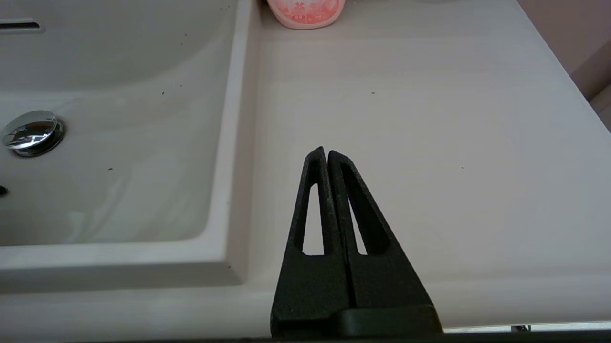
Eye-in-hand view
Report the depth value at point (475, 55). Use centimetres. About 37.3 centimetres from the camera.
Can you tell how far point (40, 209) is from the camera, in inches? The depth is 13.6 inches.
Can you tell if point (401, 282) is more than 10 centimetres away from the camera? no
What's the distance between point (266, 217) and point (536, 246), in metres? They're about 0.233 metres apart.
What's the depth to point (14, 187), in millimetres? The camera is 362 millimetres from point (14, 187).
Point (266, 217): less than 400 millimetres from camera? yes
